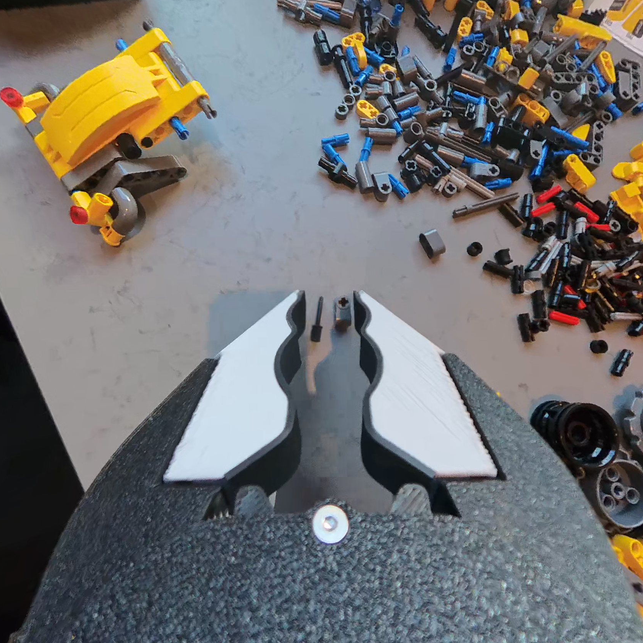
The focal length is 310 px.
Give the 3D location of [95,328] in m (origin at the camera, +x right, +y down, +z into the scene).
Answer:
(-0.108, 0.004, 0.153)

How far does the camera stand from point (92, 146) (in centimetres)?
14.5

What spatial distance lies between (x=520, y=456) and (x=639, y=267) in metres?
0.19

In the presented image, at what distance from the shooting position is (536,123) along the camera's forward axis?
186mm

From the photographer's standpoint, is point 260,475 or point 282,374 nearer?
point 260,475

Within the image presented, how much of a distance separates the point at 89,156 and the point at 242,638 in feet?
0.61

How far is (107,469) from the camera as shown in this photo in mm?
65

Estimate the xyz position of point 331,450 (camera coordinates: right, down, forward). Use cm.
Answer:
(0.5, 6.4, 14.9)

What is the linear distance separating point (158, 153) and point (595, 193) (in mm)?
259

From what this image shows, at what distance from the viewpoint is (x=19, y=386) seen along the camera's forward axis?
0.809 feet

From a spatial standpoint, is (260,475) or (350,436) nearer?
(260,475)

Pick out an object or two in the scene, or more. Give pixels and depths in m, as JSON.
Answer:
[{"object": "yellow curved-panel assembly", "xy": [104, 125], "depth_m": 0.140}, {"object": "thin black pin", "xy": [317, 326], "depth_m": 0.157}]

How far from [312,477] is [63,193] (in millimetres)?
189

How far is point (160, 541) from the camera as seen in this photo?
53mm

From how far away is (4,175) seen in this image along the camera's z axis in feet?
0.54

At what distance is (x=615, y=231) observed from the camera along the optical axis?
0.18 meters

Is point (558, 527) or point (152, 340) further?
point (152, 340)

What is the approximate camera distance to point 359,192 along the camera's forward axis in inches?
6.95
